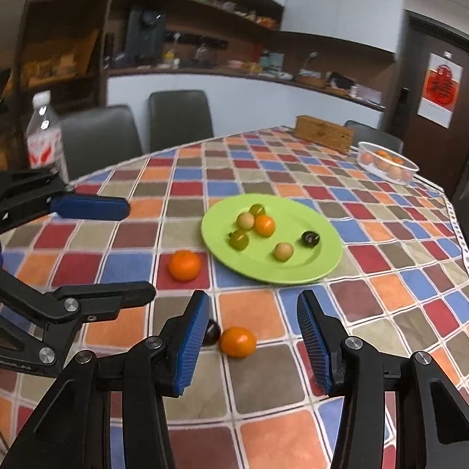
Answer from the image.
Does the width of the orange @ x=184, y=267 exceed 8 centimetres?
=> no
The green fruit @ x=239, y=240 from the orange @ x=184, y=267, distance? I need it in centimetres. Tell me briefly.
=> Estimated: 9.2 centimetres.
